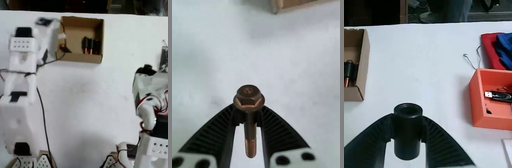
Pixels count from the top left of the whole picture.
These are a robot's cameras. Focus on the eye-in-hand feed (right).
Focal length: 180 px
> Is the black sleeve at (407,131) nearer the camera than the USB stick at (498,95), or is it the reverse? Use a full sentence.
The black sleeve at (407,131) and the USB stick at (498,95) differ in depth, and the closer of them is the black sleeve.
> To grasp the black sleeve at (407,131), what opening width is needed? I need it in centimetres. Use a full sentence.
From the image, the width of the black sleeve at (407,131) is estimated at 2.0 centimetres.
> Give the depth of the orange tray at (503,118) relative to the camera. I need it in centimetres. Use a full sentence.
Relative to the camera, the orange tray at (503,118) sits at a depth of 28.6 centimetres.
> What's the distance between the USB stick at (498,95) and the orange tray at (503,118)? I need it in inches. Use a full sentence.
The direct distance between the USB stick at (498,95) and the orange tray at (503,118) works out to 3.0 inches.
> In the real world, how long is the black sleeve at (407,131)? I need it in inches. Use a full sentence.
End to end, the black sleeve at (407,131) spans about 1.7 inches.
